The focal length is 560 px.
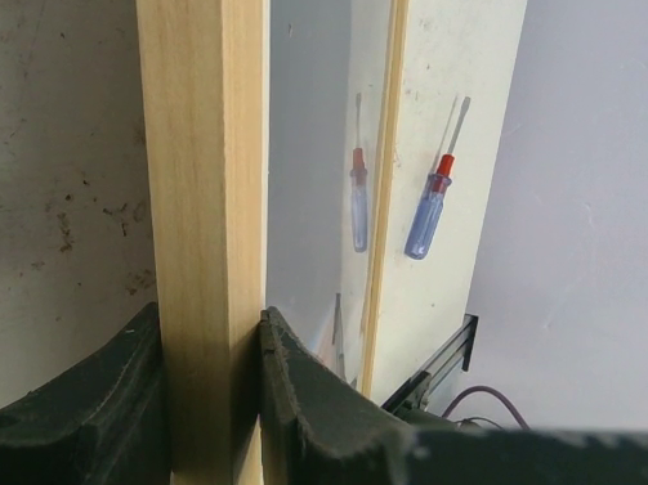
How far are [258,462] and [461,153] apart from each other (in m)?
0.544

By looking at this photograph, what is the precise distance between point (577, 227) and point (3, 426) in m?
0.824

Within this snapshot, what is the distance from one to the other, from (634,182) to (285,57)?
0.613m

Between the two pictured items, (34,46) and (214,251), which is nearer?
(214,251)

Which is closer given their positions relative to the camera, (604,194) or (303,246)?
(303,246)

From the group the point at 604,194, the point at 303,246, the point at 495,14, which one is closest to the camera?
the point at 303,246

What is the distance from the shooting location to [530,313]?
84.9 centimetres

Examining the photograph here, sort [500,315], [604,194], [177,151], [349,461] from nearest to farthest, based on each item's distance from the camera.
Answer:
[349,461], [177,151], [604,194], [500,315]

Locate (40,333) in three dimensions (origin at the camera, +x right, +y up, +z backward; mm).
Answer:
(-107, -35, -197)

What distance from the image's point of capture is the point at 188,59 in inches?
3.71

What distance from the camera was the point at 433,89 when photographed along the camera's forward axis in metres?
0.511

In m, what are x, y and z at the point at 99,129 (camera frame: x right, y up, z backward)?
(-0.085, 0.043, -0.202)

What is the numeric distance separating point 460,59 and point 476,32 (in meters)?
0.045

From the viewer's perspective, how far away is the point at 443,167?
0.551 meters

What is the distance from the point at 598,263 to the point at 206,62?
79.7 centimetres

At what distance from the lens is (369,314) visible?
0.486 metres

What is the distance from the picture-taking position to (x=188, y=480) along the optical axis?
12.1 centimetres

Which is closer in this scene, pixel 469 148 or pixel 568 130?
pixel 469 148

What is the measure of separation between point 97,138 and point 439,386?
2.253ft

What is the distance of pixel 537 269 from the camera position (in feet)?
2.729

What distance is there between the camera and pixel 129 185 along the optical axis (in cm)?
22.1

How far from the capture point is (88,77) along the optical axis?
0.192 meters

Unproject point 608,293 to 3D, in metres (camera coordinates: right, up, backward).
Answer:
(0.369, -0.069, -0.796)
